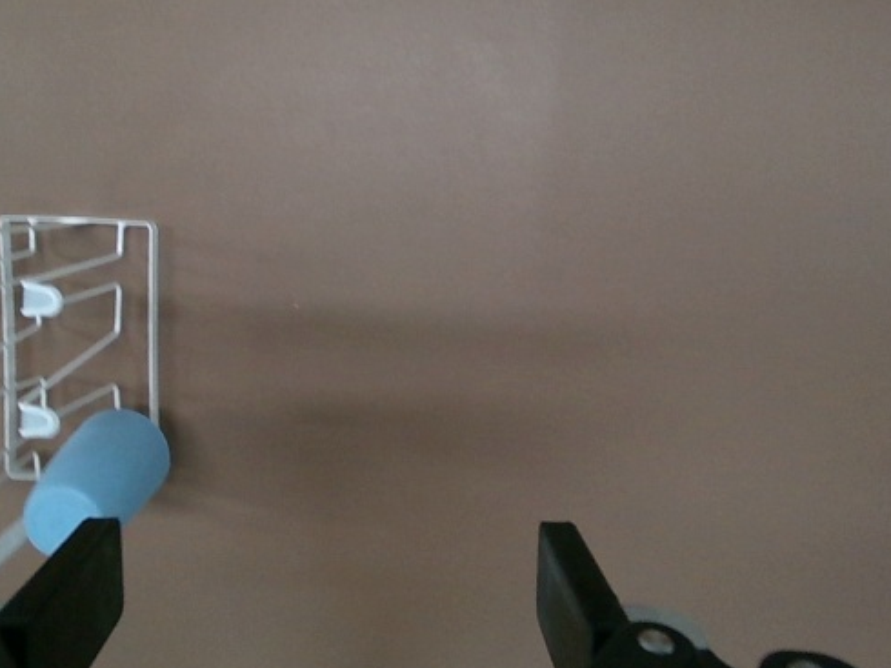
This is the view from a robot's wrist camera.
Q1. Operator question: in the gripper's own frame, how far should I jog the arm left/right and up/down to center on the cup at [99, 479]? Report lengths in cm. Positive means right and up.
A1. (-18, -11)

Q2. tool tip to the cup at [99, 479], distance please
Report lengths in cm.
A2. 37

